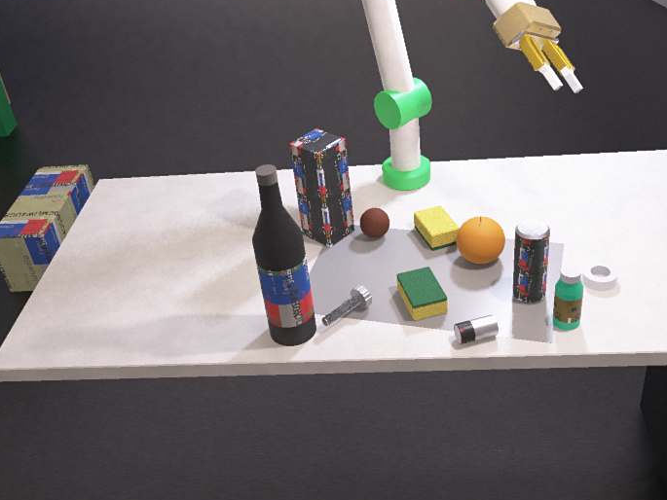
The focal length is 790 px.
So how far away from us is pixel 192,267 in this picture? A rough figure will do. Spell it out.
One hundred forty-six centimetres
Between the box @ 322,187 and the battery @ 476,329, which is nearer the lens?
The battery
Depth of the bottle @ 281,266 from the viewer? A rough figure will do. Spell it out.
One hundred seventeen centimetres
